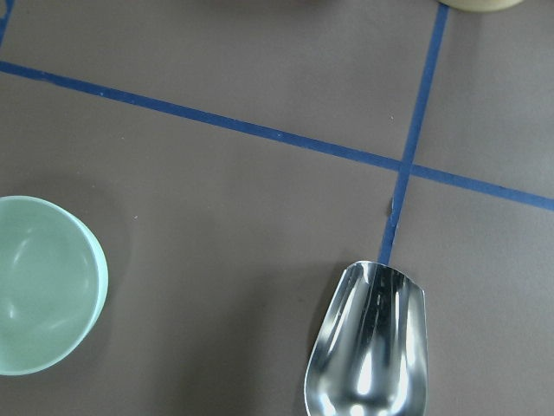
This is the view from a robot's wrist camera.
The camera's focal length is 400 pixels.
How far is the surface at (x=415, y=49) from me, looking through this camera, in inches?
14.6 in
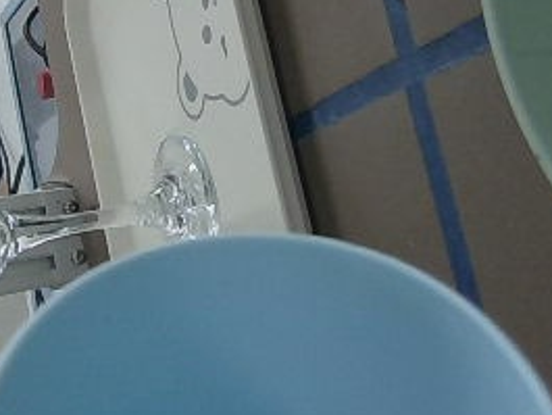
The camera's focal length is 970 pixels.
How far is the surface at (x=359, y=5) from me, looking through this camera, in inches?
12.8 in
